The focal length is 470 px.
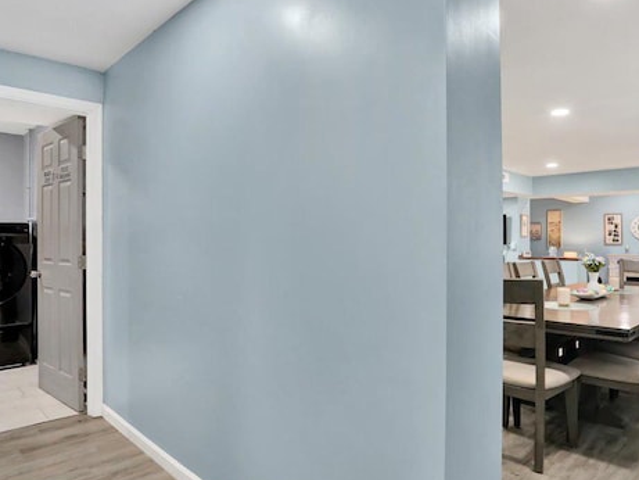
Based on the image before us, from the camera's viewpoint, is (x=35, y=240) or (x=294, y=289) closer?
(x=294, y=289)

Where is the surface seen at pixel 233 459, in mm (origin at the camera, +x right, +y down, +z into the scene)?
(-383, 985, 2101)

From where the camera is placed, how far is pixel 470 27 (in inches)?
55.6

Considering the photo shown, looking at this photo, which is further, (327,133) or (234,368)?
(234,368)

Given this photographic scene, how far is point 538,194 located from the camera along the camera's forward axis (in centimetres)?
850

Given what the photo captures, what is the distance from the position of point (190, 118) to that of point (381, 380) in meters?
1.70

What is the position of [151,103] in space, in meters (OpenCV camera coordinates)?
(-0.98, -0.79, 2.87)

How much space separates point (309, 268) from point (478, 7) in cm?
100

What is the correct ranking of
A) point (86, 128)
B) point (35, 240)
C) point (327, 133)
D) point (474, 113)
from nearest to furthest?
point (474, 113) → point (327, 133) → point (86, 128) → point (35, 240)

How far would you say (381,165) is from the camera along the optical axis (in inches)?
58.0

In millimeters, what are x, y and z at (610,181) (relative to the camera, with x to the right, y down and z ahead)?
(4805, -970, 7624)

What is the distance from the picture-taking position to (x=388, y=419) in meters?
1.44

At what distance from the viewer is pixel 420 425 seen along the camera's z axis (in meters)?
1.35

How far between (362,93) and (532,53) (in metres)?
2.16

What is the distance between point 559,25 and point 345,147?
1914 millimetres

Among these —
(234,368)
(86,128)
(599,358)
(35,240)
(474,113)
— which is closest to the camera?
(474,113)

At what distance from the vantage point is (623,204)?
10.3 metres

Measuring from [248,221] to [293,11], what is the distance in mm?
828

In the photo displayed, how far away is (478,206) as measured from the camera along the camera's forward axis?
1434 mm

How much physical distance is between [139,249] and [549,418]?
2992 mm

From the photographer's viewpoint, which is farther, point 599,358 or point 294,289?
point 599,358

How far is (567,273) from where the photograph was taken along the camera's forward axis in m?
8.66

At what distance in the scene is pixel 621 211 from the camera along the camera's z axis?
10339mm
